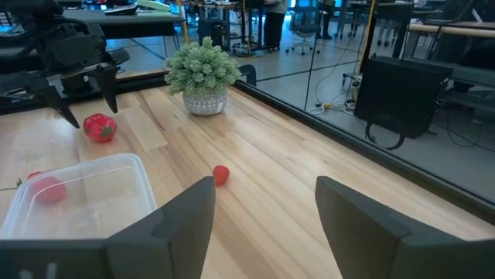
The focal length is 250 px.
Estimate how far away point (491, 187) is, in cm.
159.7
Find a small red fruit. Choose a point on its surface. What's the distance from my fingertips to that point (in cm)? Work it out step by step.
Where the fingertips would meet: pixel (270, 184), depth ≈ 10.9 cm
Small red fruit: pixel (49, 194), depth ≈ 28.2 cm
Forward = object depth − fingertip depth = 28.2 − 10.9 = 17.3 cm
Right of the fingertips ≈ -23.4 cm
Down from the fingertips ≈ 4.2 cm
Total distance = √(forward² + right² + down²) = √(17.3² + (-23.4)² + 4.2²) = 29.4 cm
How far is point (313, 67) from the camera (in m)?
3.77
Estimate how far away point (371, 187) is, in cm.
34.5
